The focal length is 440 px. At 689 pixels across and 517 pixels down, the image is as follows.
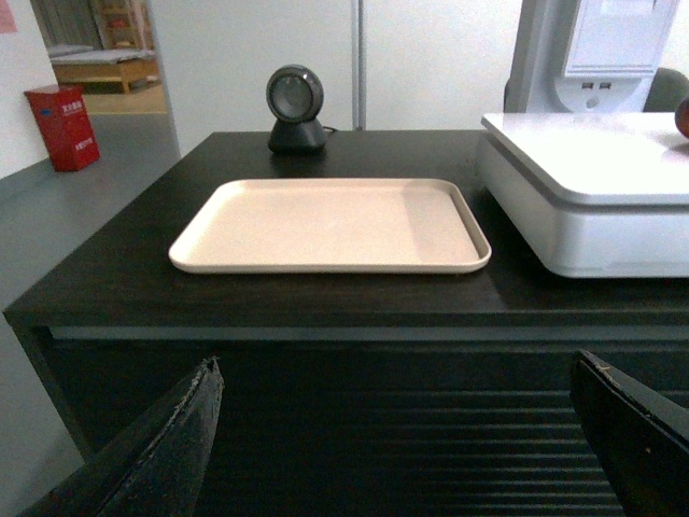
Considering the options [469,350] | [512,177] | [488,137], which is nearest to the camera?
[469,350]

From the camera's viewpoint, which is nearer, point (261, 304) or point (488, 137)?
point (261, 304)

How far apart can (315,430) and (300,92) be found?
512 millimetres

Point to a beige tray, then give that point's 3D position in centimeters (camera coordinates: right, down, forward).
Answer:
(328, 225), at (-2.8, -4.7, 47.7)

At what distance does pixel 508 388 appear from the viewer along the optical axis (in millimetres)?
370

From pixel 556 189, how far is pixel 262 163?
0.460 metres

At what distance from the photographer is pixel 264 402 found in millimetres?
376

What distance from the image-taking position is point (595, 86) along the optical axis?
59.6 centimetres

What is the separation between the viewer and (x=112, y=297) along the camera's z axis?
14.42 inches

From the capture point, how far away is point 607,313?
1.110 ft

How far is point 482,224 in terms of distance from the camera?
1.548ft

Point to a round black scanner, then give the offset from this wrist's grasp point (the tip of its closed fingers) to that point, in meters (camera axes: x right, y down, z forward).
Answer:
(296, 108), offset (-0.101, -0.278, 0.589)

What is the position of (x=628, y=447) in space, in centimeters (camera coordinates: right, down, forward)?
(5.2, 3.4, 8.2)

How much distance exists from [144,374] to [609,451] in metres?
0.377

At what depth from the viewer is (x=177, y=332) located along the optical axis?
0.364 m

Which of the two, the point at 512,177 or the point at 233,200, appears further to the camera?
the point at 233,200

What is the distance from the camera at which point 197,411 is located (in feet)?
0.288

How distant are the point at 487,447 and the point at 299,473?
0.180m

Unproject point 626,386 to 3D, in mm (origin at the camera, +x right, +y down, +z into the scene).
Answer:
(52, 23, 83)
